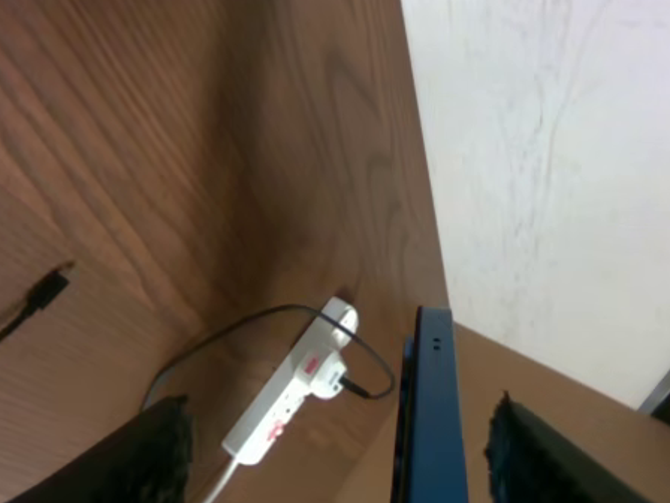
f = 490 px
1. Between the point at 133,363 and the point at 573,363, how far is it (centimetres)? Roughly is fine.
71 centimetres
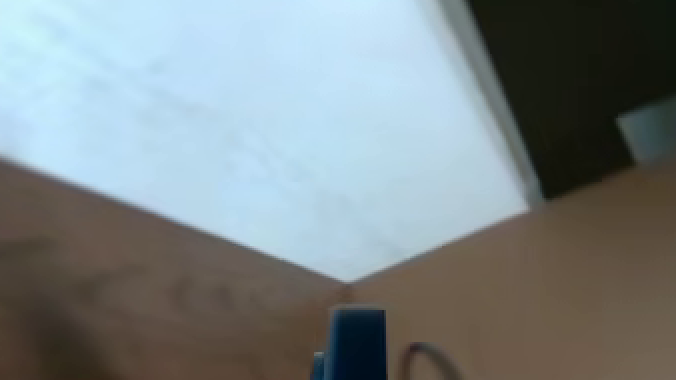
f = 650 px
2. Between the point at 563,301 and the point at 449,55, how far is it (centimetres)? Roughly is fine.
59 centimetres
